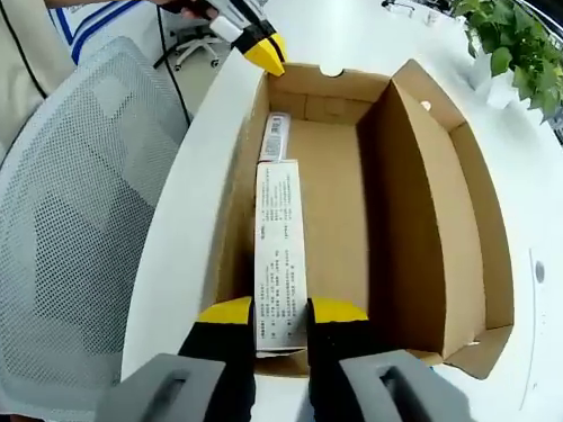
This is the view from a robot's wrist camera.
- I need the width of the white printed flat tube.
- ~3cm
- Work out how far the white printed flat tube is from the camera's viewpoint.
- ~12cm
